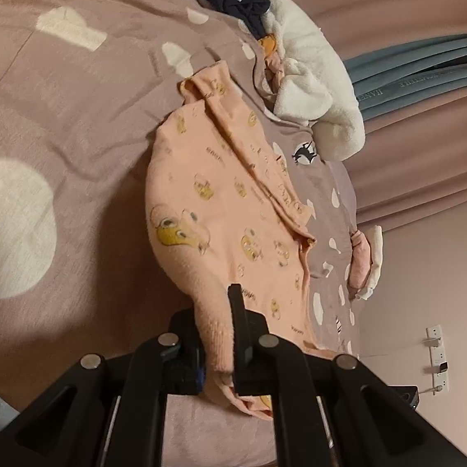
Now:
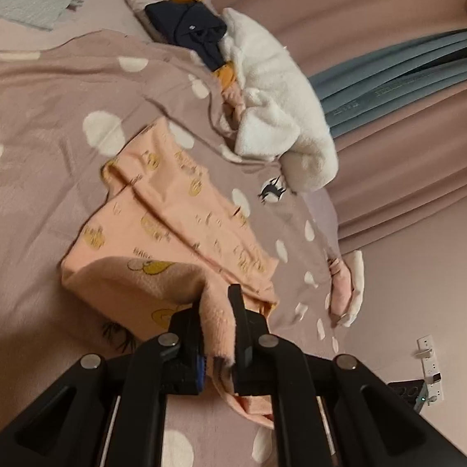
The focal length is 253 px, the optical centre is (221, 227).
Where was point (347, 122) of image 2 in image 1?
[371, 108]
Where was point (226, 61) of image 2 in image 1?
[268, 33]
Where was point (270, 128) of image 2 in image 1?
[306, 95]
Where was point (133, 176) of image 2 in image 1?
[207, 92]
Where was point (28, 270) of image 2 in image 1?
[121, 127]
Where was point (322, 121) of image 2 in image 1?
[352, 96]
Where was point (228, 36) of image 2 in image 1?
[270, 11]
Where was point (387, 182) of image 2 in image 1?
[406, 172]
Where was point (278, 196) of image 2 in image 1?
[310, 159]
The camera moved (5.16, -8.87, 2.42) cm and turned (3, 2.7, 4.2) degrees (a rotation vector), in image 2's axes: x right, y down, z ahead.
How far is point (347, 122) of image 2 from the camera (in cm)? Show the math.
In image 1: (371, 108)
Lens distortion: too large to triangulate
Depth by eye ≈ 116.3 cm
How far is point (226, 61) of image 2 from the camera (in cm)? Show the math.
In image 1: (268, 33)
Lens distortion: too large to triangulate
Depth by eye ≈ 53.2 cm
